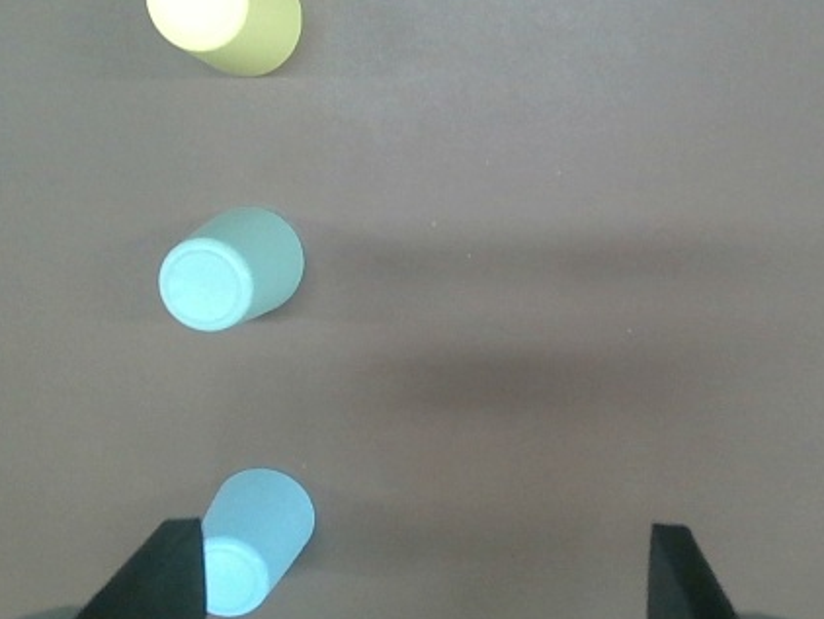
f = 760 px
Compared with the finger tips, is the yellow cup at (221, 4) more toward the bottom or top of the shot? Top.
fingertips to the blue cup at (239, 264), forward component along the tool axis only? 27.9 centimetres.
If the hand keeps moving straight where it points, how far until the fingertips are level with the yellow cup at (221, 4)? 26.2 centimetres.
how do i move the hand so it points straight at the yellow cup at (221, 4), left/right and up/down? 12.8 centimetres to the left; 17.1 centimetres up.
